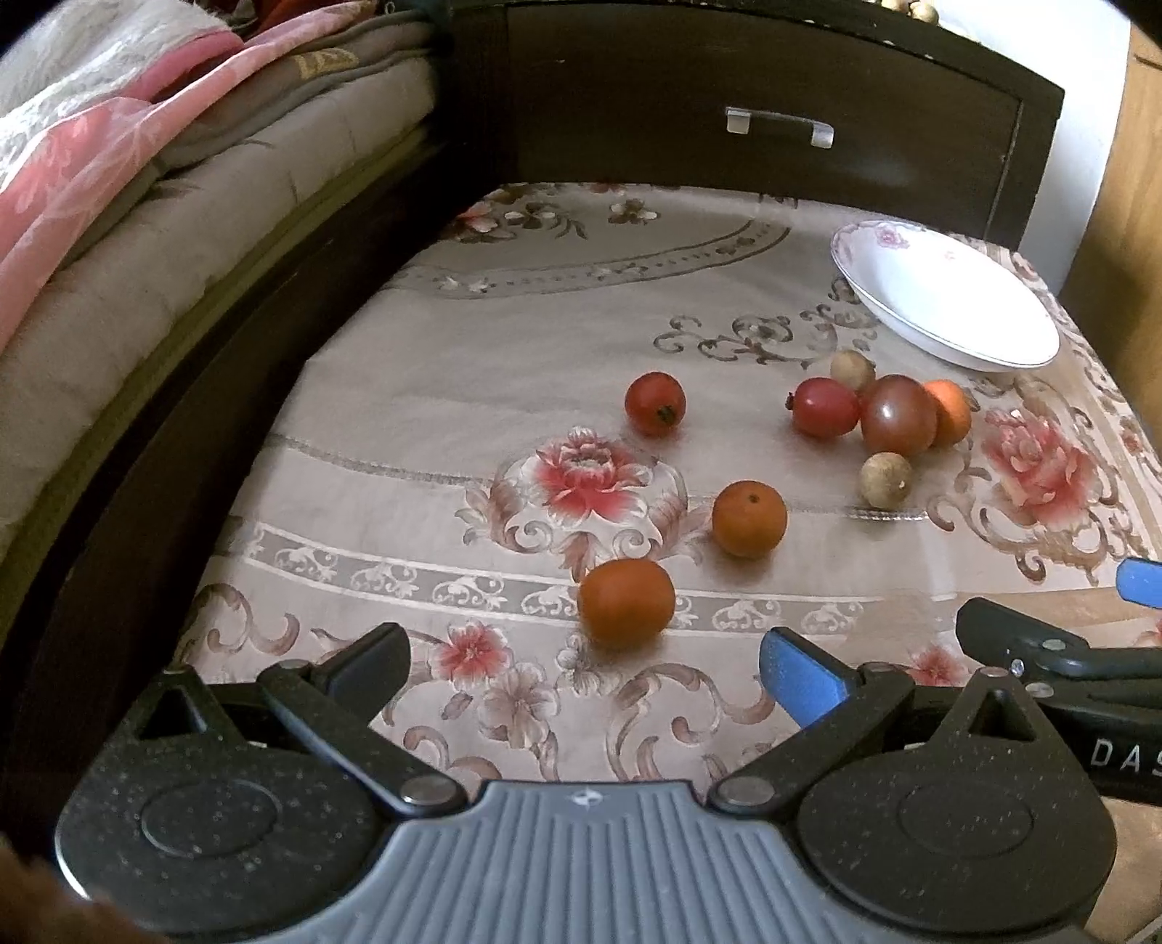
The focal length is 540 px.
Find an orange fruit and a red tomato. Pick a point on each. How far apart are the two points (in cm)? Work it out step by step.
Orange fruit: pixel (748, 519), depth ≈ 20.0 cm
Red tomato: pixel (655, 401), depth ≈ 23.9 cm
Gap in the image plane ≈ 6.0 cm
Depth gap = 23.9 - 20.0 = 3.9 cm
Distance = √(gap in the image plane² + depth gap²) = √(6.0² + 3.9²) = 7.2 cm
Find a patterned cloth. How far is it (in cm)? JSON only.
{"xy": [449, 467], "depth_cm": 24.2}
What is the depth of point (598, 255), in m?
0.362
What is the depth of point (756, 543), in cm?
20.2
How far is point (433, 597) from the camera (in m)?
0.202
